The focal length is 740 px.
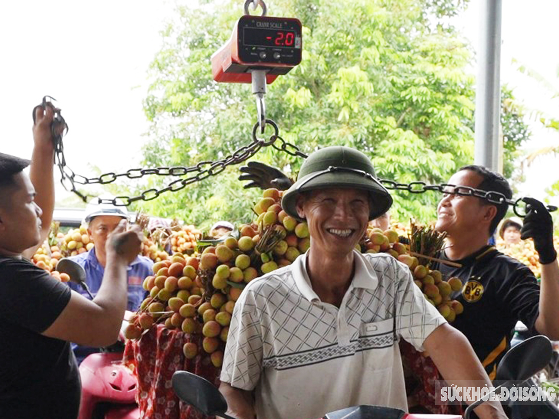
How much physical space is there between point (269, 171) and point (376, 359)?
3.69 feet

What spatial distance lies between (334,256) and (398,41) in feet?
34.8

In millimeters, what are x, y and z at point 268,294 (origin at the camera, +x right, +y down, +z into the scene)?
(-31, 238, 2049)

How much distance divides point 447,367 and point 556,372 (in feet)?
18.1

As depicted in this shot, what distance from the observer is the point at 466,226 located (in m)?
3.06

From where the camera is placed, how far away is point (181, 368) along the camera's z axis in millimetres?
2580

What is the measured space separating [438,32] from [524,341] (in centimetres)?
1206

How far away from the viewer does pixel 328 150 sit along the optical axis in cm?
212

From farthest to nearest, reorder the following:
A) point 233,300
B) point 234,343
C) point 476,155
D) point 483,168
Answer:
point 476,155
point 483,168
point 233,300
point 234,343

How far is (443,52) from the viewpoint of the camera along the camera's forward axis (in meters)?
12.0

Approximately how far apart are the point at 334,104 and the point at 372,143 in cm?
97

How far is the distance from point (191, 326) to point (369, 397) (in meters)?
0.83

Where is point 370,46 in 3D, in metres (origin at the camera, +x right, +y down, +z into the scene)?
(1.42, -2.56, 11.55)

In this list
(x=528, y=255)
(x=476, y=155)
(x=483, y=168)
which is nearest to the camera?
(x=483, y=168)

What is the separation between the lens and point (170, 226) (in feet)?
20.6

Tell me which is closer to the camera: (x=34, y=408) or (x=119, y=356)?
(x=34, y=408)

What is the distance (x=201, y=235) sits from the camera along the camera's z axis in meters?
2.97

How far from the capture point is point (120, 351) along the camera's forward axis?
3646 millimetres

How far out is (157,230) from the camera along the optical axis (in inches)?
229

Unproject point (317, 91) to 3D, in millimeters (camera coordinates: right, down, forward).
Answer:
(602, -1871, 11636)

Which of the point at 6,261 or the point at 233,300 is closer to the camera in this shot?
the point at 6,261

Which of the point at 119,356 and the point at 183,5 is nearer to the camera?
the point at 119,356

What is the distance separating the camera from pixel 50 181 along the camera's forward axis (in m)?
2.56
